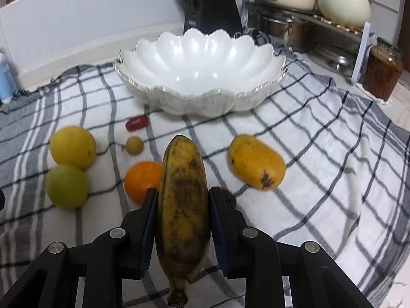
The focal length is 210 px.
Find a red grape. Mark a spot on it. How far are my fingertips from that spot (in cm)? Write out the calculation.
Where the fingertips would meet: pixel (184, 195), depth: about 12.9 cm
Red grape: pixel (136, 122), depth: about 28.2 cm
Forward = object depth - fingertip depth = 28.2 - 12.9 = 15.3 cm
Right of the fingertips: about -6.4 cm
Down from the fingertips: about -5.7 cm
Straight-line distance = sqrt(forward^2 + right^2 + down^2) = sqrt(15.3^2 + (-6.4)^2 + (-5.7)^2) = 17.5 cm
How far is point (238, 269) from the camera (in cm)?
6.3
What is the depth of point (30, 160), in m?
0.252
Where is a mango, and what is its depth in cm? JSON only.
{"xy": [257, 166], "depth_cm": 19.0}
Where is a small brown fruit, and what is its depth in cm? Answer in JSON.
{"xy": [134, 145], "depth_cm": 24.5}
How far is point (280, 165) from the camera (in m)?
0.187
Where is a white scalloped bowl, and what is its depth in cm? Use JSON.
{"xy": [200, 74], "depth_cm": 39.6}
